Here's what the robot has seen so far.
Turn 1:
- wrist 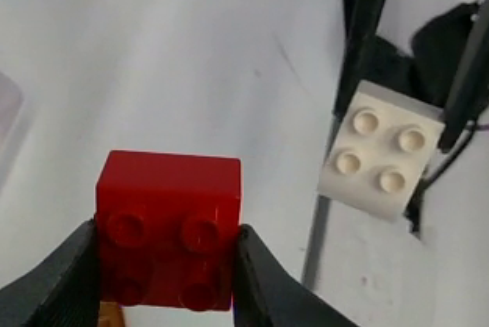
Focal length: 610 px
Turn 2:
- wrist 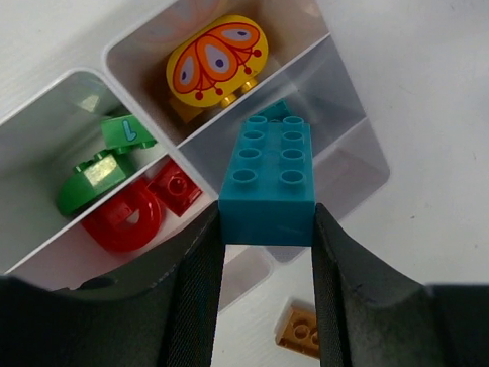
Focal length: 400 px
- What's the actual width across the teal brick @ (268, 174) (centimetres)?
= 3.1
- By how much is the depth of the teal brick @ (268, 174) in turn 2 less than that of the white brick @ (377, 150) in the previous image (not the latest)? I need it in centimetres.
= 6.8
